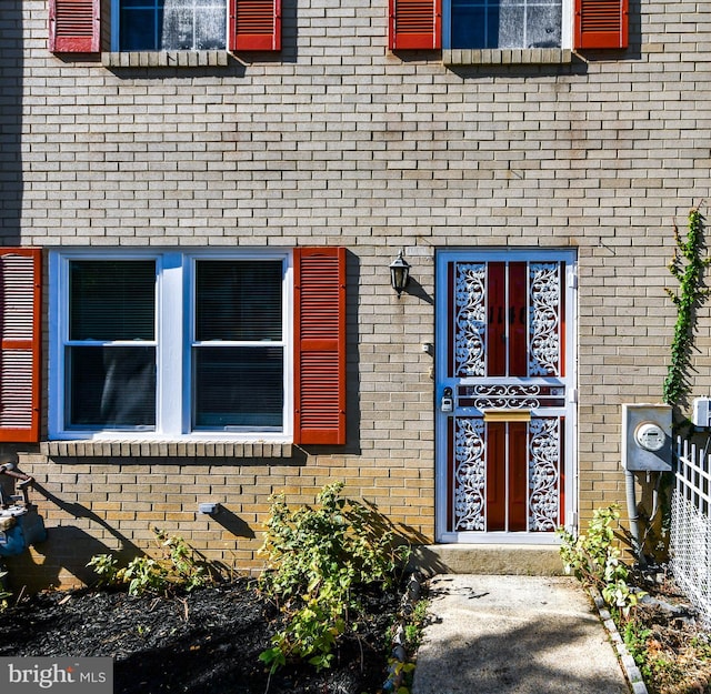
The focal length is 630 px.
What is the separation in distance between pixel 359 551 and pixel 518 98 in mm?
3759

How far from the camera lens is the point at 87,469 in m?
5.16

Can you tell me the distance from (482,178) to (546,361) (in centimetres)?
156

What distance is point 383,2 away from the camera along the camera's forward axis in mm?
5043

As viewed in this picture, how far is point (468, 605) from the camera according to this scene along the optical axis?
448cm

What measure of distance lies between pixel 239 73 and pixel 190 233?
4.44 feet

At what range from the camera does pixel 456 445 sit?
514 cm

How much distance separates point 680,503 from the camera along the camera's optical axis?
480 cm

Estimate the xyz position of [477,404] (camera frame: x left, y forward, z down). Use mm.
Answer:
(-989, 5109, 470)

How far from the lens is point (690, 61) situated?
195 inches

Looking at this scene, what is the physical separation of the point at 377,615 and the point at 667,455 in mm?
2505

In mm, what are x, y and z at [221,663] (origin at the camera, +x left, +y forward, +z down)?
(819, 3846, 1937)

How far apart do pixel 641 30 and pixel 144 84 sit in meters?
3.99

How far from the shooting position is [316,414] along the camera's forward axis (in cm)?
504

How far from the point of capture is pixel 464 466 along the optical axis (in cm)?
515

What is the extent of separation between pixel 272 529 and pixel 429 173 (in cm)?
303

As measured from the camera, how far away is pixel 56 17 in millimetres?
5113

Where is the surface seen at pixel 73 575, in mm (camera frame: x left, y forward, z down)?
(2322, 5184, 1887)
